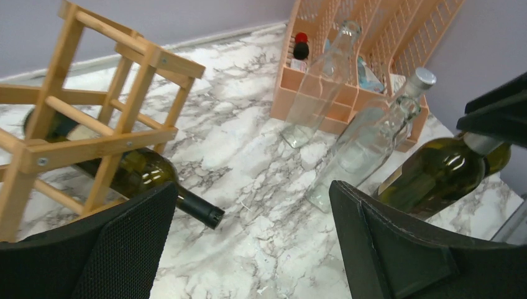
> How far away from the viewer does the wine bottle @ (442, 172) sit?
303mm
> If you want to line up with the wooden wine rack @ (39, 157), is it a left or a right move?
left
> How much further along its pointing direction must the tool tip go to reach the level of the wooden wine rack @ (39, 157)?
50mm
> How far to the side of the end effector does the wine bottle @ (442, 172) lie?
right: 208mm
